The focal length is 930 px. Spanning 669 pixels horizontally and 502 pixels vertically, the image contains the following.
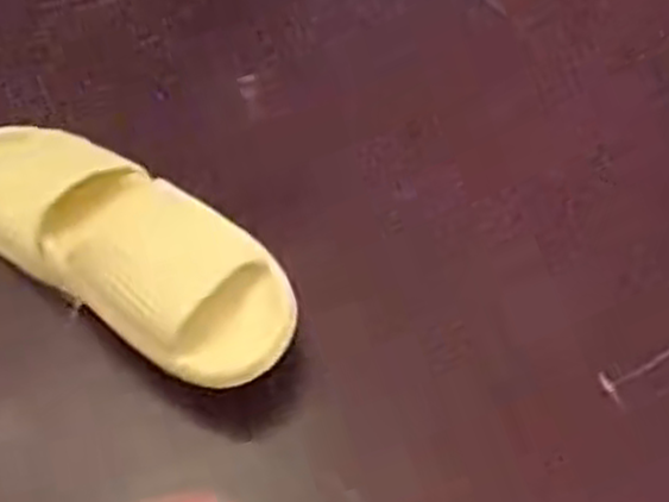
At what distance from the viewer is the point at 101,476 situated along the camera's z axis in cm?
67.3

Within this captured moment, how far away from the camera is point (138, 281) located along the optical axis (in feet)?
1.907

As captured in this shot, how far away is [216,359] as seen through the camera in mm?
585

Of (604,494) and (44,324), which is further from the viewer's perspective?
(44,324)

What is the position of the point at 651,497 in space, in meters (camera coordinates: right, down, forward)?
(0.203, 0.158, 0.605)

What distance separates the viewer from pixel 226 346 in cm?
58.9

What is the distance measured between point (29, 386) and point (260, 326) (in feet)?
0.653

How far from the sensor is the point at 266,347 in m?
0.597

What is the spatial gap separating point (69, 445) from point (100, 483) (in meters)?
0.036

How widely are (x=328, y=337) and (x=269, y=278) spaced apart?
8.2 centimetres

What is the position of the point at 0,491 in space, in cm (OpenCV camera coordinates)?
(-23.9, 17.3, 65.7)

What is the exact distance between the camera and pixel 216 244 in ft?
2.033

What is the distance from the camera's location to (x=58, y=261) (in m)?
0.615

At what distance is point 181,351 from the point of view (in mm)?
581

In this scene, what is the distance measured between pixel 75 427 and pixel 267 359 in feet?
0.589

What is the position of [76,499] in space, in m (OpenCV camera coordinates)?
(-0.187, 0.180, 0.668)

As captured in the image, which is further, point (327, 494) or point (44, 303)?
point (44, 303)

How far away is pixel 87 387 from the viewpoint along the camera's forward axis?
68.0cm

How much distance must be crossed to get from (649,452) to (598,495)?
0.045 meters

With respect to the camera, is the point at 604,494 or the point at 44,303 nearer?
the point at 604,494

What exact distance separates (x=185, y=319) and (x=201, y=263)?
0.042 meters
